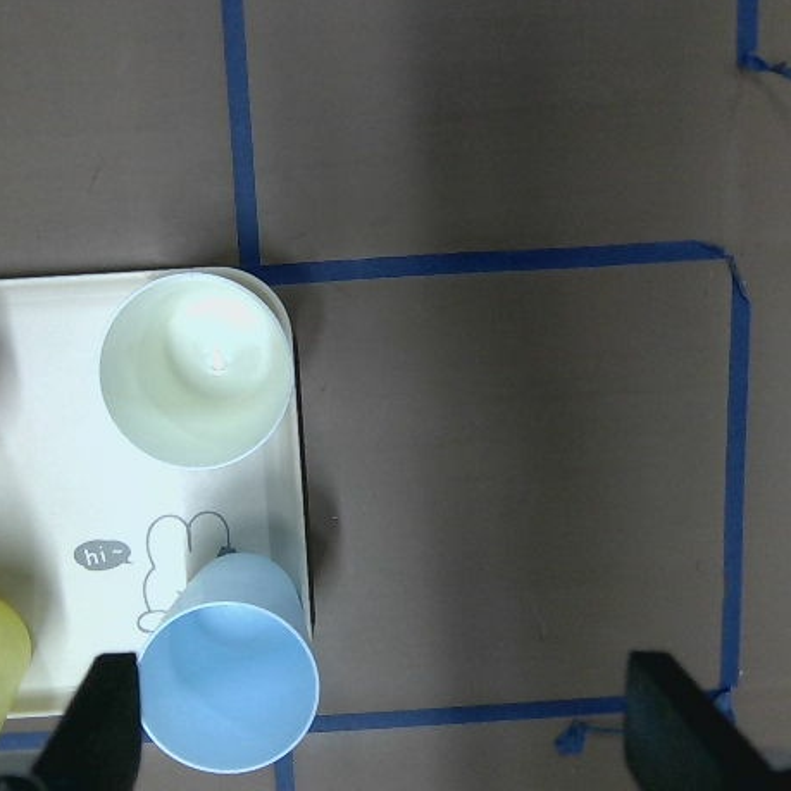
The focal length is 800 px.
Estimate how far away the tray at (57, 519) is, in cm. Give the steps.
Actual span ≈ 22.5 cm
Opposite edges: (23, 280), (49, 713)
Span in the image = √((49 - 23)² + (713 - 280)²) = 434 px
Depth = focal length · actual span / span in the image = 800 · 22.5 / 434 = 41.5 cm
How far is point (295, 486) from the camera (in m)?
0.40
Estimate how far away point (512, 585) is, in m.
0.42
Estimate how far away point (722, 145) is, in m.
0.38
